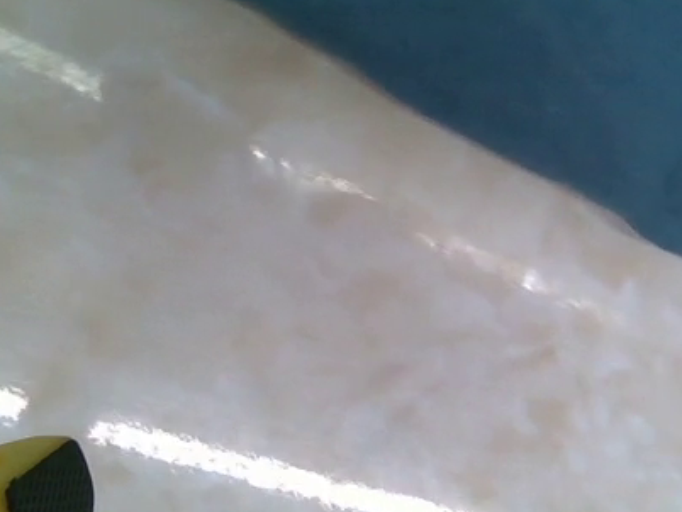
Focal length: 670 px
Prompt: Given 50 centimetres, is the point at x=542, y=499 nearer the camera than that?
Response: yes

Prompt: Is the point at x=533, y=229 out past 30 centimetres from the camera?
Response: no

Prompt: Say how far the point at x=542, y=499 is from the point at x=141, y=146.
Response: approximately 15.0 centimetres

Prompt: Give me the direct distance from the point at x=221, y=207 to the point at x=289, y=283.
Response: approximately 2.5 centimetres

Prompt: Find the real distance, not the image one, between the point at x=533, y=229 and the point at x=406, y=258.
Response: approximately 3.7 centimetres

